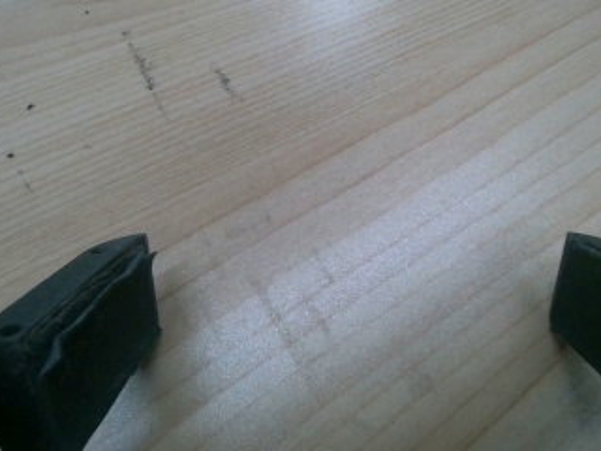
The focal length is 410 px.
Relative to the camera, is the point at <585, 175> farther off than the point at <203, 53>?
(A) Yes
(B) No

B

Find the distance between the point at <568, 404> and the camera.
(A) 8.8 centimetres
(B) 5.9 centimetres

A

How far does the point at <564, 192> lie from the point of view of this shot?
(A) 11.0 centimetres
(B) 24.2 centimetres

A

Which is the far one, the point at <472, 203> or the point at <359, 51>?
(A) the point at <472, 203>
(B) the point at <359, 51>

B

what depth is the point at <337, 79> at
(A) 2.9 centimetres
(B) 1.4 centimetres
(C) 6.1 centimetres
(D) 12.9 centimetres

D

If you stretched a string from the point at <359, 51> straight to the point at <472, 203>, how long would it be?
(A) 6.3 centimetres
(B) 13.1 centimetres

A

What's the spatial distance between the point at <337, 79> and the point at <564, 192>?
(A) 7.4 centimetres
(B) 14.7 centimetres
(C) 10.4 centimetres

A

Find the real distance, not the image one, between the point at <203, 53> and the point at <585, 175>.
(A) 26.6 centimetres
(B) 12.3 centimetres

B

